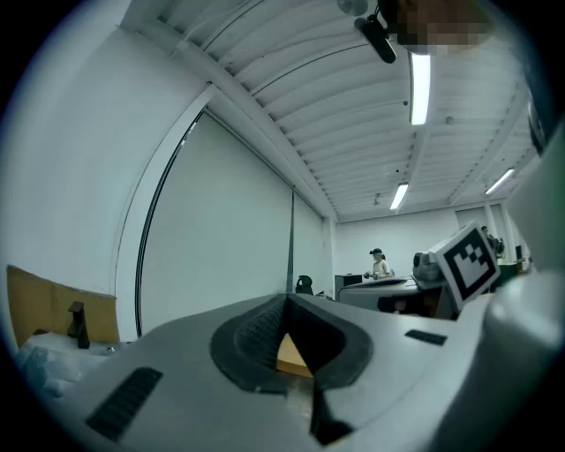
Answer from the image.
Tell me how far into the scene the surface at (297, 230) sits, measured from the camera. 90.3 in
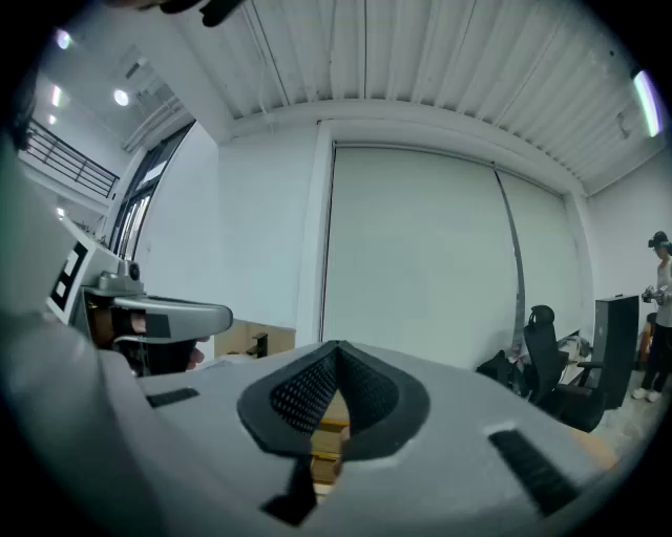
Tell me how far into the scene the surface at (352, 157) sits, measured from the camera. 51.1 in
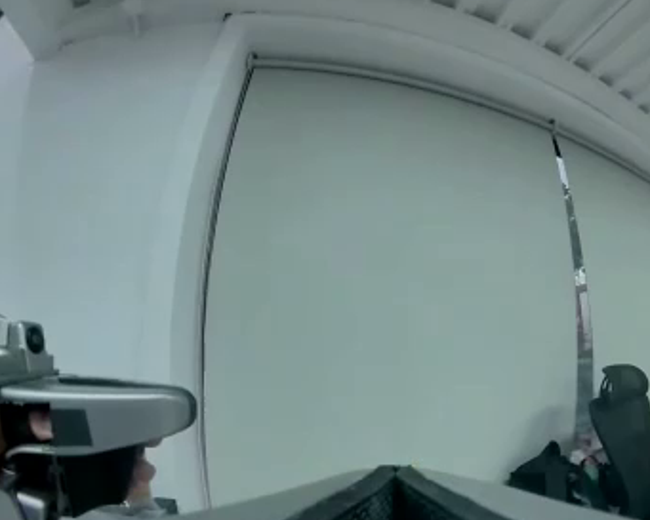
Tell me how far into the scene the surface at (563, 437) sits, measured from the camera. 36.0 in
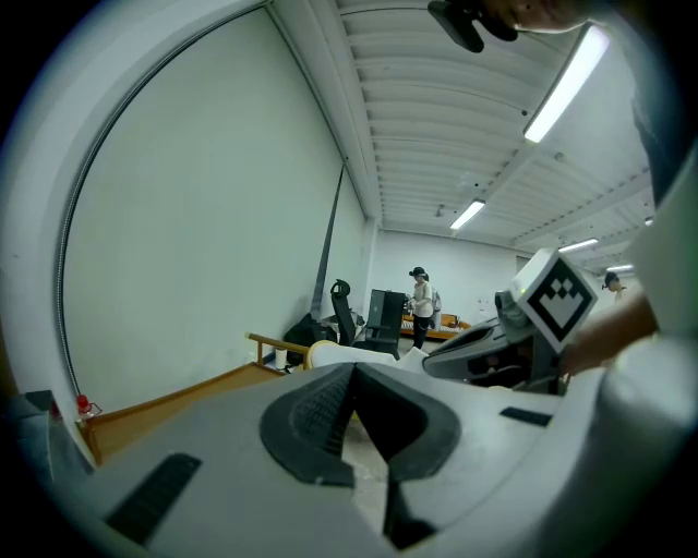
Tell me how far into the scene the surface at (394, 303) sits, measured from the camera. 96.6 in
